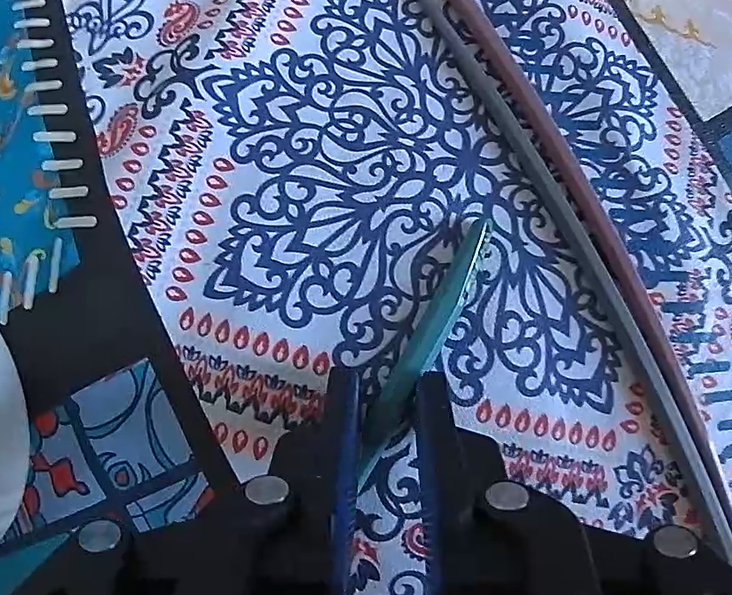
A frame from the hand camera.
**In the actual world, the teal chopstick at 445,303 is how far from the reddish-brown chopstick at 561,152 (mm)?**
about 52mm

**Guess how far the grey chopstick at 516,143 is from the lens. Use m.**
about 0.138m

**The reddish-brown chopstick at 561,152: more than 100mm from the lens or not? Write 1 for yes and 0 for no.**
1

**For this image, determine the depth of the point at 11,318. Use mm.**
about 130mm

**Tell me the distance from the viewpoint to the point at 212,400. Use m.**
about 0.129m

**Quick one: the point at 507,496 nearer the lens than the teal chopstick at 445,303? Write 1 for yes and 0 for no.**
1

